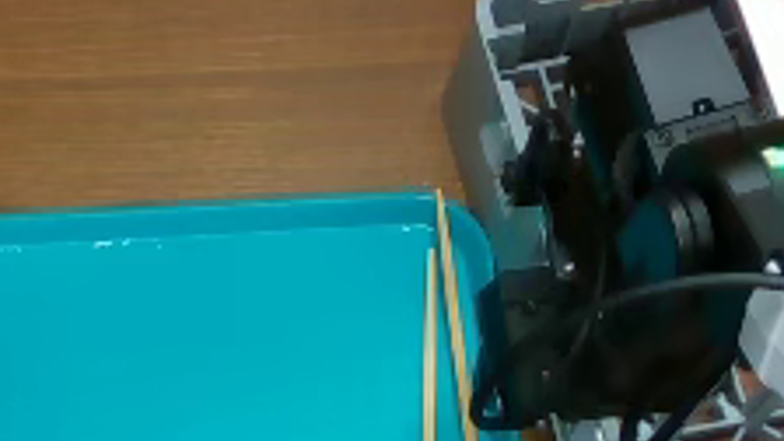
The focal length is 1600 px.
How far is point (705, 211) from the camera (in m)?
0.535
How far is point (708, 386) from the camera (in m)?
0.706
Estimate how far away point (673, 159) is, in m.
0.554
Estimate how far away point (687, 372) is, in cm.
70.5
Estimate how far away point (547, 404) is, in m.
0.687
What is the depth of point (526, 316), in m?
0.696
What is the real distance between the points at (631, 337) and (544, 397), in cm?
5.1
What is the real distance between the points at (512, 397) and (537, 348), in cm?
2.4
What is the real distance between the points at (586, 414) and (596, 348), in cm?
3.9
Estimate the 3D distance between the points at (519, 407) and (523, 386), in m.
0.011
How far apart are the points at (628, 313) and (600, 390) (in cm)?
5.0
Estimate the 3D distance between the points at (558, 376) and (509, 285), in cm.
4.5
